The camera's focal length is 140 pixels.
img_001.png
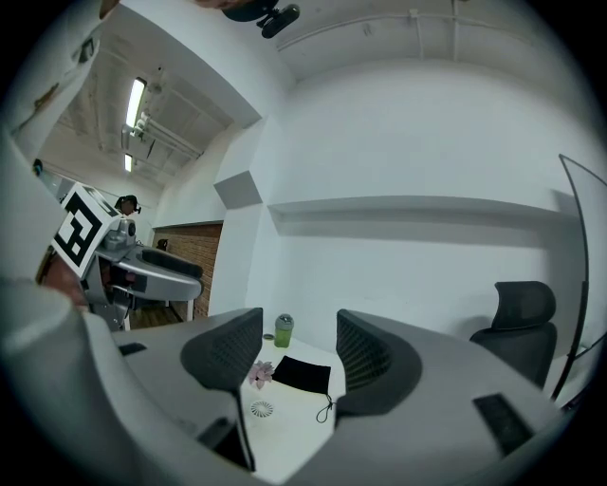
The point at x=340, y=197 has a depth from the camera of 23.8 inches.
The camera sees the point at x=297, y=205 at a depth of 30.1 inches.
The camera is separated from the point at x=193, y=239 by 63.7 inches.
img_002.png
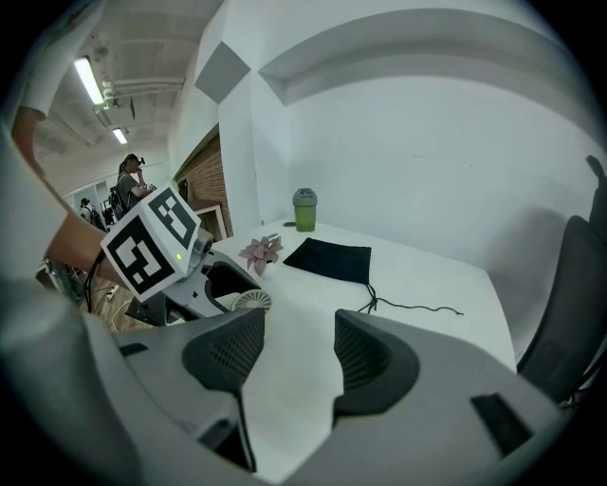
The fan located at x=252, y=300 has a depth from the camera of 7.6 inches.
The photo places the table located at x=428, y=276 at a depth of 10.5 inches.
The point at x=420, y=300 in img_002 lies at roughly 8.4 inches from the camera.
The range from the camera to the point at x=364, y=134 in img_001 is 24.2 inches.
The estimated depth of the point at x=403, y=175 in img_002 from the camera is 15.4 inches.
